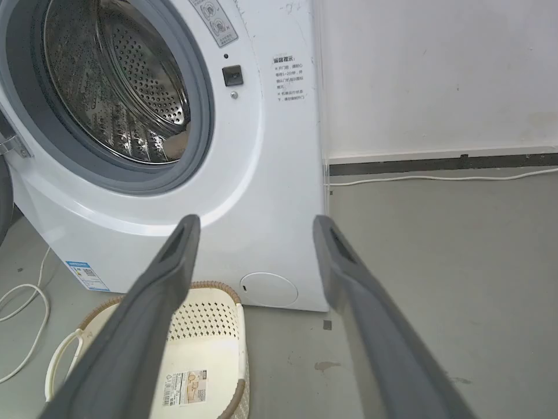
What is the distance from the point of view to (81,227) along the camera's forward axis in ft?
1.731

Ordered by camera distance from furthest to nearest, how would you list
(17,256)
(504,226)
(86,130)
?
(17,256) > (504,226) > (86,130)

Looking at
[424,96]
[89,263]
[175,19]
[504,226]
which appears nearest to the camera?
[175,19]

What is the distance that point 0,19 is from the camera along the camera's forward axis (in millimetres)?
316

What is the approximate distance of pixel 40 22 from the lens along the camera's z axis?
378mm

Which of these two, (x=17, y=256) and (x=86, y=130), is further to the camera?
(x=17, y=256)

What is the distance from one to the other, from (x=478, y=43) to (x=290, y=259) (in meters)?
0.703

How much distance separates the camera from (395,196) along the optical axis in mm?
876

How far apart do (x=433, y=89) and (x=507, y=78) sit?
171mm

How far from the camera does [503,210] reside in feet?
2.518

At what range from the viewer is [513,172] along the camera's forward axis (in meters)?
0.860

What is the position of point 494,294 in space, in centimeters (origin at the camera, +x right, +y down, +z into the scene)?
(42.4, 16.8, 59.8)

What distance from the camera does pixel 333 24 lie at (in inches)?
28.45

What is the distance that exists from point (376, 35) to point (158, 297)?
844 millimetres

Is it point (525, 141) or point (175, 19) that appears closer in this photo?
point (175, 19)

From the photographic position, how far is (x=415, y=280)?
649 millimetres

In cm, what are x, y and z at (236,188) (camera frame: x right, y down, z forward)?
(-6.6, -3.3, 43.0)

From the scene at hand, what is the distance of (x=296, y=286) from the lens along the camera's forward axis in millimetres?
536

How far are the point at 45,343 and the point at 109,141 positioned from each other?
518 mm

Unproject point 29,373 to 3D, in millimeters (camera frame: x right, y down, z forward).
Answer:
(-553, 367, 560)

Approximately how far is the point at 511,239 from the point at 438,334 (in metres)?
0.322

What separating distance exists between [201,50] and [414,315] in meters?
0.592

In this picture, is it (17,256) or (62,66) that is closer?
(62,66)
